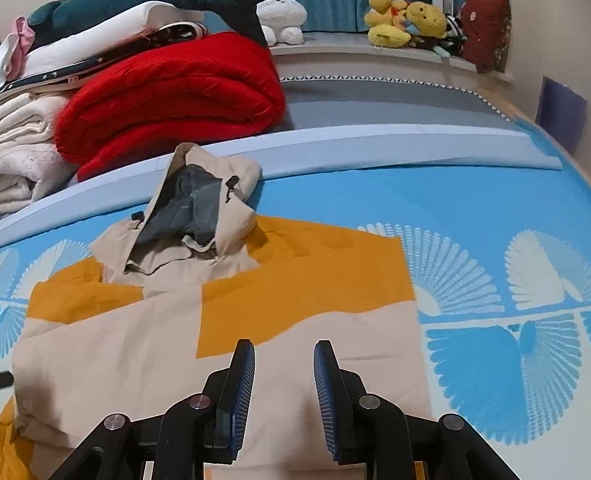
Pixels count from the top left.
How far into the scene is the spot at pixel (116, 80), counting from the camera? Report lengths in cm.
Roughly 42.0 centimeters
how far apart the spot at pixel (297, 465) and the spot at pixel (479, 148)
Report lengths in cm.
Roughly 67.1 centimeters
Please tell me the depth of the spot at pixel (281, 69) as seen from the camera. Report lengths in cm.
Roughly 89.7 centimeters
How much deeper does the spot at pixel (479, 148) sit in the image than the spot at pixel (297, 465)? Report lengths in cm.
Roughly 33.7 centimeters
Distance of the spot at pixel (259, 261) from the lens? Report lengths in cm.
Roughly 34.3 centimeters
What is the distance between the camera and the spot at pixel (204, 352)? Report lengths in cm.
Roughly 25.6 centimeters
